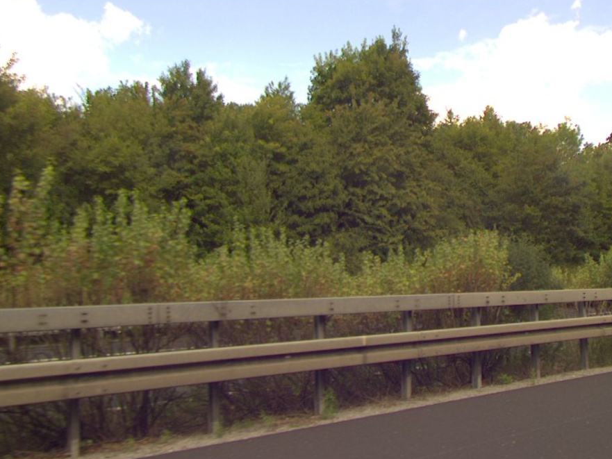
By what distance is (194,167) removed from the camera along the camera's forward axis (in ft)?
103

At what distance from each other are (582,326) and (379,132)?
29.3 m

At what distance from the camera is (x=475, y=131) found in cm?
5070

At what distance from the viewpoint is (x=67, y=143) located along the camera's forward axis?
29.4 metres

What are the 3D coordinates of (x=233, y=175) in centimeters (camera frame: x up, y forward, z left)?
(236, 3193, 327)

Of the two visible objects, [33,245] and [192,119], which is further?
[192,119]

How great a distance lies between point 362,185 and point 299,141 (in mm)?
4991

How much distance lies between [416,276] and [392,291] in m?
0.61

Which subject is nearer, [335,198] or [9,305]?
[9,305]

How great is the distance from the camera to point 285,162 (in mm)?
35187

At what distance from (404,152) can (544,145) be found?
694 inches

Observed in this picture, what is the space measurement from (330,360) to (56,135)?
26409 mm

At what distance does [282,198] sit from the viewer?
3412 cm

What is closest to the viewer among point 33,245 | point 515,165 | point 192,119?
point 33,245

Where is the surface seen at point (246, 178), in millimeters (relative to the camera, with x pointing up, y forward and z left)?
(2223, 31486, 2623)

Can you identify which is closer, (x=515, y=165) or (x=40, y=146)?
(x=40, y=146)

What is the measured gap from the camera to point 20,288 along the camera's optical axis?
22.6 feet

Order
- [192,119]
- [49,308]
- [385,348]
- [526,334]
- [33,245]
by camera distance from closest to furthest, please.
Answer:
[49,308] < [33,245] < [385,348] < [526,334] < [192,119]

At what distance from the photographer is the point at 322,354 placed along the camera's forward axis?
7.16 metres

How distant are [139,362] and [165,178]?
978 inches

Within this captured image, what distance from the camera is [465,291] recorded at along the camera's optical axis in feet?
29.0

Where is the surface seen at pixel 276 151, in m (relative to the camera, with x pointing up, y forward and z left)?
(3.83, 35.64, 1.42)

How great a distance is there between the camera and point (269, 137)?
35728 millimetres
